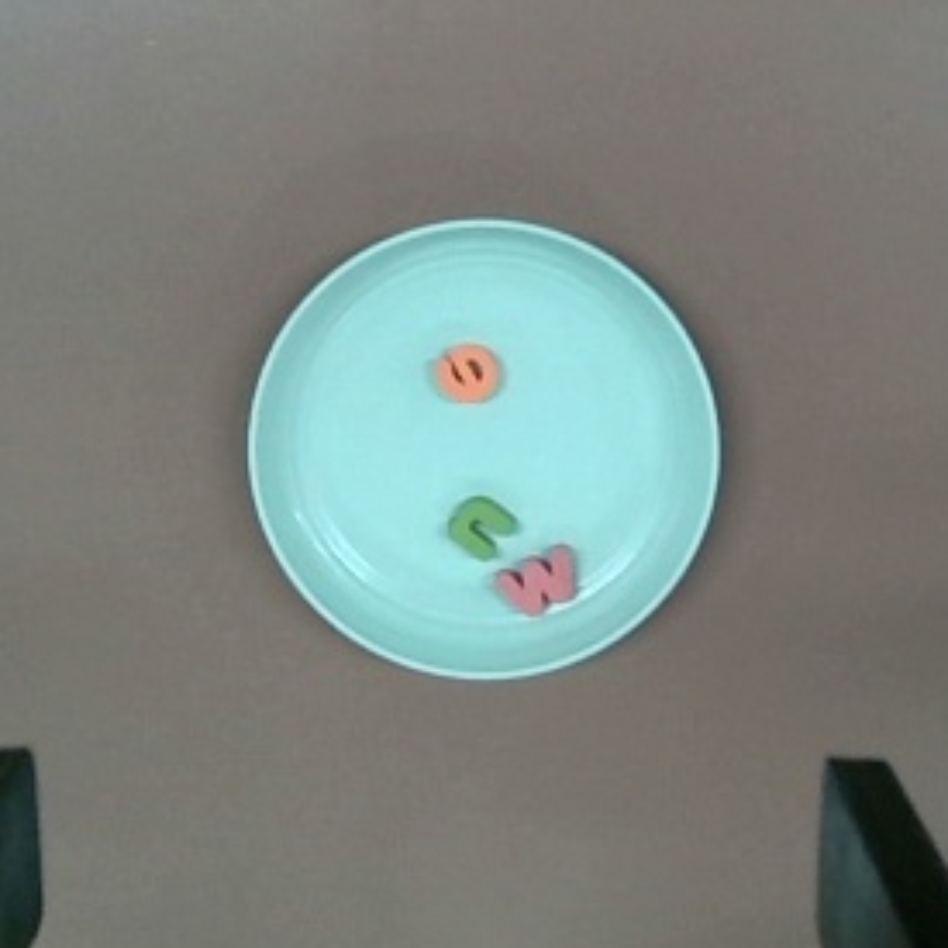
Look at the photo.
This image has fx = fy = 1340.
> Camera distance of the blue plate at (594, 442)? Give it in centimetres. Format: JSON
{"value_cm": 57.9}
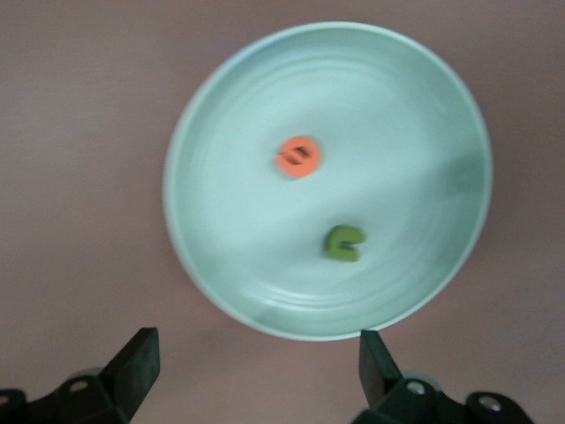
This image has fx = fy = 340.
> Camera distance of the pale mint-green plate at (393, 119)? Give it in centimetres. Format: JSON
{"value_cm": 21.4}
